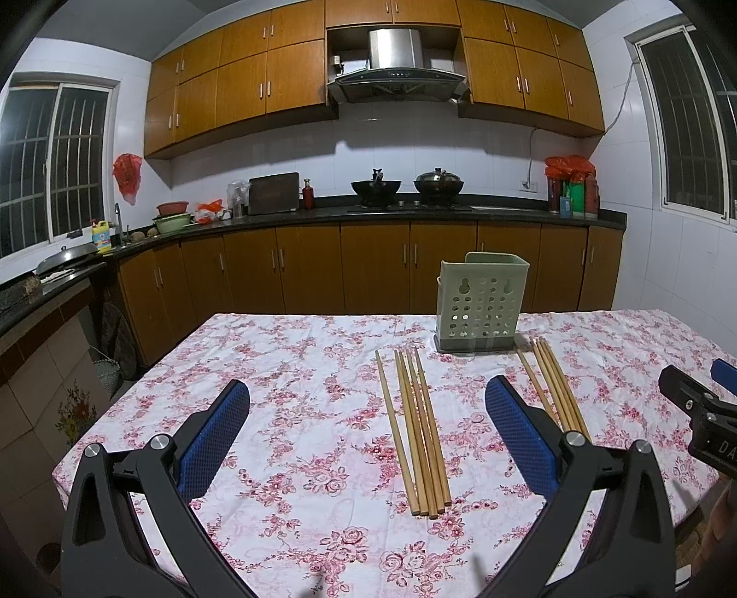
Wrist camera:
Less than 200 millimetres from the camera: is that where the point at (372, 338) is? Reply YES or NO. NO.
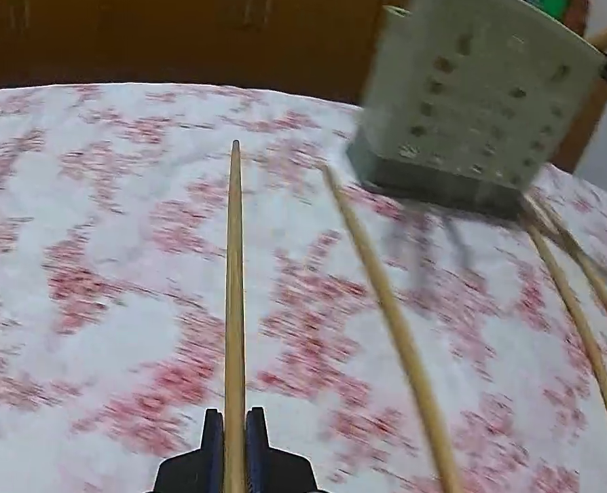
Less than 90 millimetres from the camera: is that where the point at (27, 312) is? Reply YES or NO. NO.
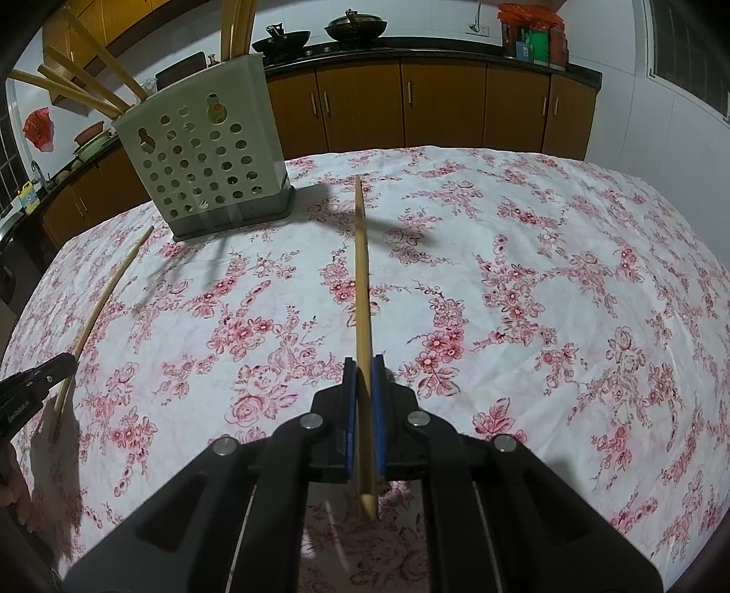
Less than 100 millimetres from the camera: is that where the point at (276, 252) is? Reply YES or NO. NO.
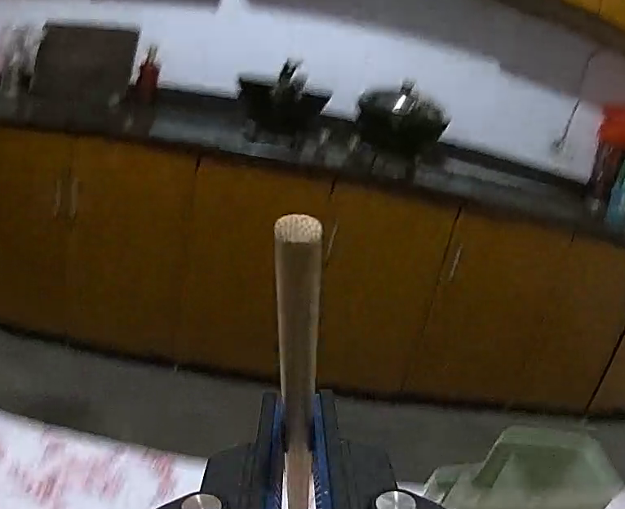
Less than 800 millimetres from the camera: is that where the point at (377, 273) is? Reply YES or NO. NO.
